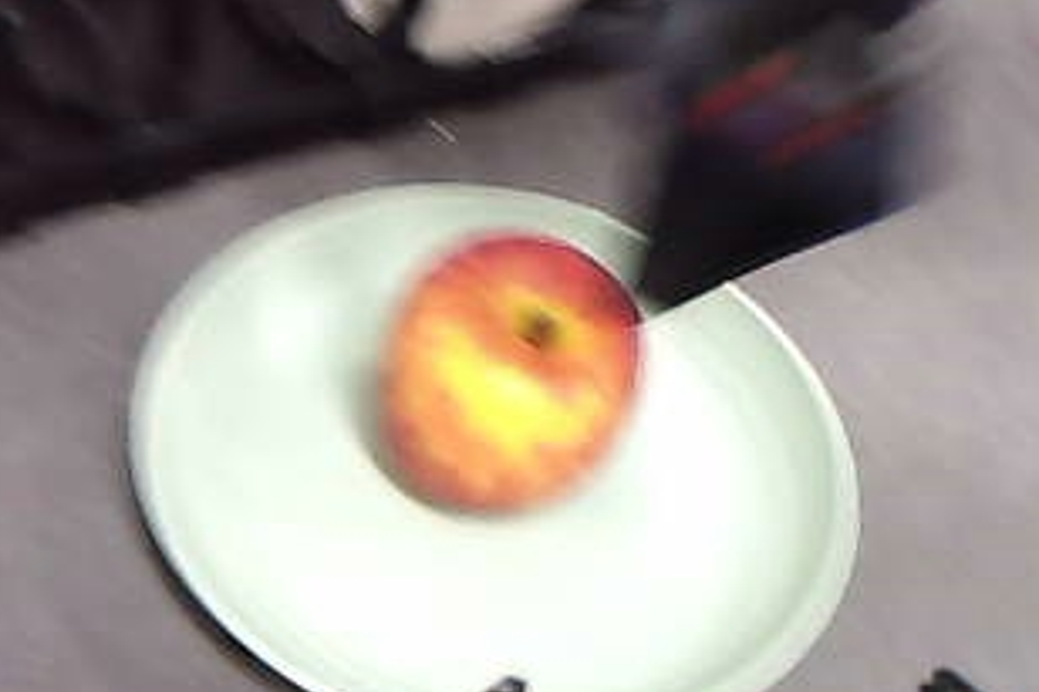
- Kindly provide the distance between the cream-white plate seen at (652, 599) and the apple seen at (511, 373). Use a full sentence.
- From the cream-white plate seen at (652, 599) to the apple seen at (511, 373) it is 8.2 cm.
